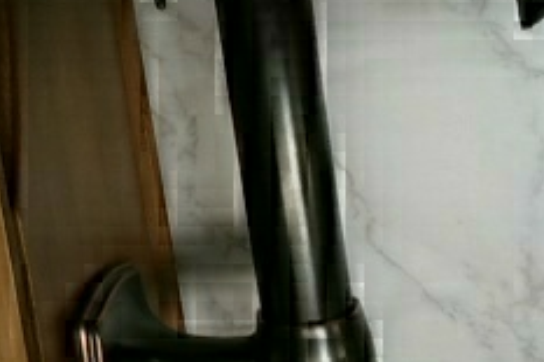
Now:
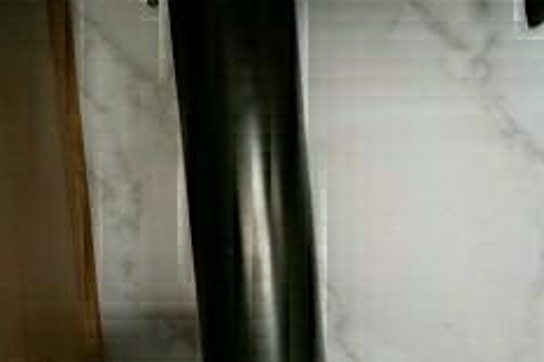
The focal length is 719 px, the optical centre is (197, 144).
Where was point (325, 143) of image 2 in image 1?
[348, 75]
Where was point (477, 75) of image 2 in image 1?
[475, 7]
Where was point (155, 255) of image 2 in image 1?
[210, 178]
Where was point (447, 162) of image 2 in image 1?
[452, 83]
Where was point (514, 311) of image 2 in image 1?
[517, 206]
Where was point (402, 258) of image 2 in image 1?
[419, 167]
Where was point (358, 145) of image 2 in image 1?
[376, 75]
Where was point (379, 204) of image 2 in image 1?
[397, 123]
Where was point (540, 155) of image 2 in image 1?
[532, 72]
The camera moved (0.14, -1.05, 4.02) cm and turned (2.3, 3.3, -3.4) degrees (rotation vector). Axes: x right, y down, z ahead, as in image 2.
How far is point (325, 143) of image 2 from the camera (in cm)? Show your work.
Match in image 1: (348, 75)
Lens distortion: small
Without the rotation = (348, 75) rotated by (-2.3, -3.3, 3.4) degrees = (308, 112)
Shift in y = 112 - 143 = -31 px
Pixels from centre = 112 - 144 = -32 px
Depth = (focal length * move down - pixels from centre * move ahead) / shift = (719 * (-1.05) - (-32) * 4.02) / (-31) = (-754.95 - (-128.64)) / (-31) = -626.31 / (-31) = 20.2 cm
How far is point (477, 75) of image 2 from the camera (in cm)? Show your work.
Match in image 1: (475, 7)
Lens distortion: small
Without the rotation = (475, 7) rotated by (-2.3, -3.3, 3.4) degrees = (433, 54)
Shift in x = 433 - 477 = -44 px
Pixels from centre = 433 - 197 = 236 px
Depth = (focal length * move right - pixels from centre * move ahead) / shift = (719 * 0.14 - 236 * 4.02) / (-44) = (100.66 - 948.72) / (-44) = -848.06 / (-44) = 19.3 cm
